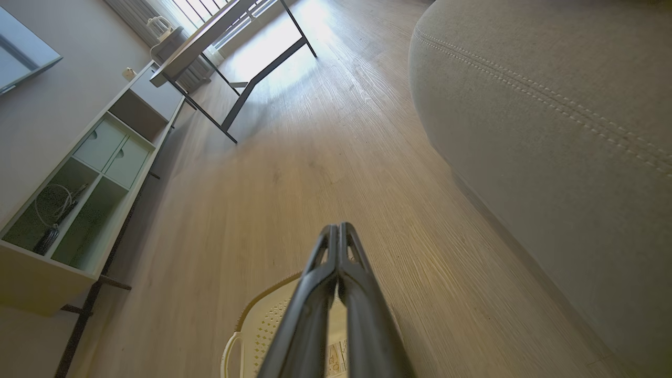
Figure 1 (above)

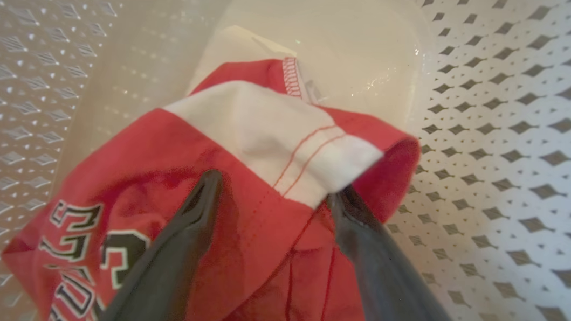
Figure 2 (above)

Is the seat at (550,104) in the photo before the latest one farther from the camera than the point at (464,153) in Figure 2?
yes
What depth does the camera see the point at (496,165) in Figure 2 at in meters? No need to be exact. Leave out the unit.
0.1
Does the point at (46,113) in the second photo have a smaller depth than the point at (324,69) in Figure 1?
yes
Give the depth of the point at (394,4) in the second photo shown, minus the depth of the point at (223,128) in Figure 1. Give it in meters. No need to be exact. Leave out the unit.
-1.2
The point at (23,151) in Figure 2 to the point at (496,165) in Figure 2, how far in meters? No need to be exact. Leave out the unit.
0.2
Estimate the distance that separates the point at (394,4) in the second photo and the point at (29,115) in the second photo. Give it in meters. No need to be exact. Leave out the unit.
0.2
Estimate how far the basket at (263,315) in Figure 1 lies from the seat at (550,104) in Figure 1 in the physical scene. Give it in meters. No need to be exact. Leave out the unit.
0.5
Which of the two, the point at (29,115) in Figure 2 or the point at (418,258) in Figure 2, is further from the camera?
point at (418,258) in Figure 2
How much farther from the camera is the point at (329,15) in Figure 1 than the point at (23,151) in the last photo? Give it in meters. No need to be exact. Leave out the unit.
1.7
